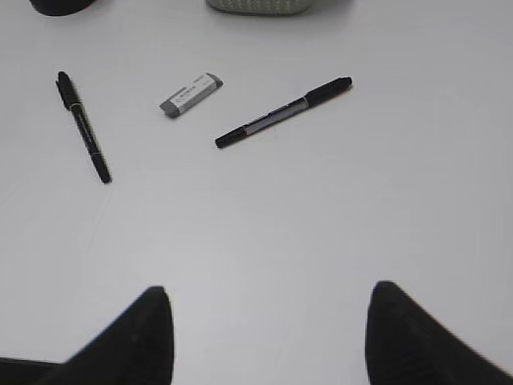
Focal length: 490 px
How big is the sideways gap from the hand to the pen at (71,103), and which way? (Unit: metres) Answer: Left by 0.175 m.
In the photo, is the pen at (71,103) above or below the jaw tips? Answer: Above.
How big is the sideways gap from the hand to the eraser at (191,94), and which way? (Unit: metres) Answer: Left by 0.066 m.
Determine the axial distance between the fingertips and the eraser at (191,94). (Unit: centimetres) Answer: 35.3 cm.
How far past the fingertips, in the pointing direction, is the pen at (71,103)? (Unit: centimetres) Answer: 35.6 cm.
